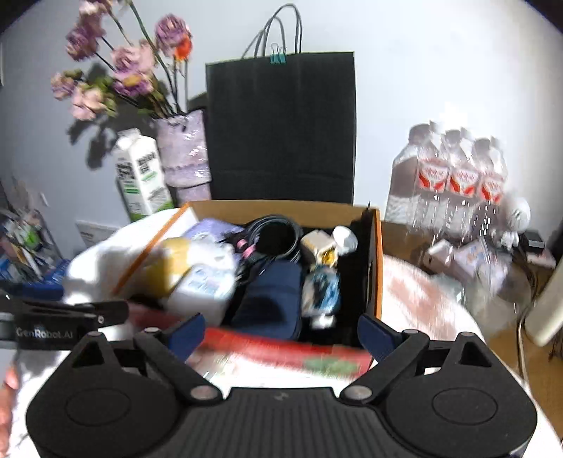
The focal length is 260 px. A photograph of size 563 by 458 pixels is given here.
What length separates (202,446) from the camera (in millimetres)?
38

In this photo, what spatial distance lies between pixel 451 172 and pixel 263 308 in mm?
398

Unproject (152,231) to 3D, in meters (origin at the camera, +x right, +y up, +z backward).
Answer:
(-0.228, 0.039, -0.417)

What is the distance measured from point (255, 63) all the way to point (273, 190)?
223 mm

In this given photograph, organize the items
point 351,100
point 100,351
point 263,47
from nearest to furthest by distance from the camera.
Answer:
point 100,351, point 351,100, point 263,47

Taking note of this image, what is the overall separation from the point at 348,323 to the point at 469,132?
401 mm

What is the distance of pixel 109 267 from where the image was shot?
362mm

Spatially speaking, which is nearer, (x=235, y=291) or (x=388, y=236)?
(x=235, y=291)

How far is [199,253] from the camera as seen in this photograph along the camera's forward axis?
1.136 feet

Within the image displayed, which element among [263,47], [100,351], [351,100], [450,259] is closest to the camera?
[100,351]

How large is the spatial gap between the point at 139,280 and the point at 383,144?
47.4 cm

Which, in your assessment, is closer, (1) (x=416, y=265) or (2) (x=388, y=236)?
(1) (x=416, y=265)

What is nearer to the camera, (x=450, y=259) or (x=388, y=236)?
(x=450, y=259)

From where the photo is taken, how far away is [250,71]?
1.123 ft

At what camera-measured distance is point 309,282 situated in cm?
33.3

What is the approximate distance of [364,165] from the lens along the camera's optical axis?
18.79 inches

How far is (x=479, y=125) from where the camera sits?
334 mm

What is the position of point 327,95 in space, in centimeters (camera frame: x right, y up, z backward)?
(6.4, 22.6, -32.3)

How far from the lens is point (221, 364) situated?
23.9cm

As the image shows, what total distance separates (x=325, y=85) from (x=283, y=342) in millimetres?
338

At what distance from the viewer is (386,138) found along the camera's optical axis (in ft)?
1.40

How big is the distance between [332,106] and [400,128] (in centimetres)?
16.5

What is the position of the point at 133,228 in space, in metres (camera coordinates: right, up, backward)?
(-0.263, 0.044, -0.405)
